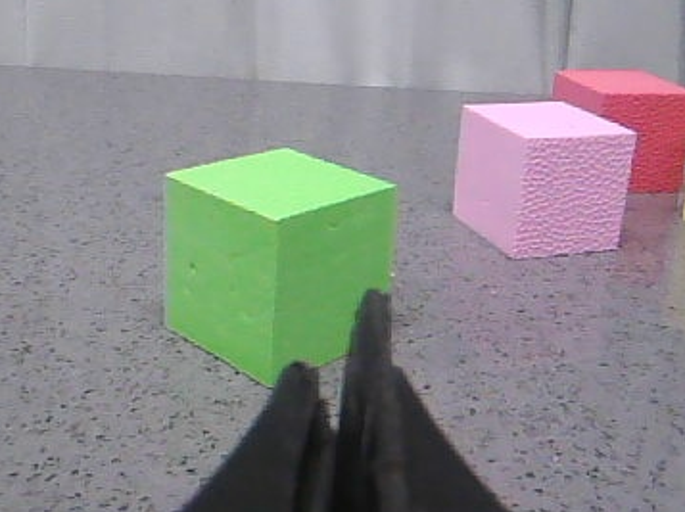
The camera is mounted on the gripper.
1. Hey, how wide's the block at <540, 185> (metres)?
0.082m
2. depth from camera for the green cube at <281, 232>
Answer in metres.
0.302m
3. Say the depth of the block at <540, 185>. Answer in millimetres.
433mm
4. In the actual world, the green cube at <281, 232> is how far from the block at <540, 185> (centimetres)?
17.2cm
